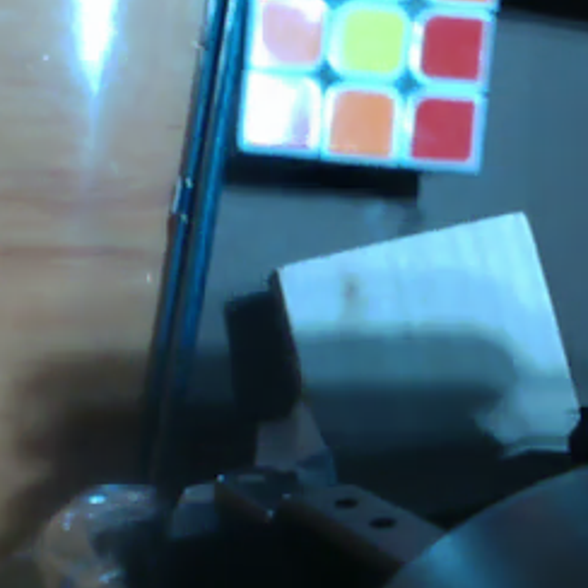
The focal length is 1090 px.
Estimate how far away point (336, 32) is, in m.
0.24
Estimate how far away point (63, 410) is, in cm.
29.8
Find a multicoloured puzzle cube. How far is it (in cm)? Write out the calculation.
Pixel: (374, 3)
Edge pixels: (248, 29), (490, 54)
Span in the image = √((490 - 248)² + (54 - 29)²) = 243 px
Physical span ≈ 5.6 cm
Distance from the camera = focal length × physical span / span in the image = 1090 × 5.6 / 243 = 25.1 cm
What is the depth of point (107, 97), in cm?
29.7
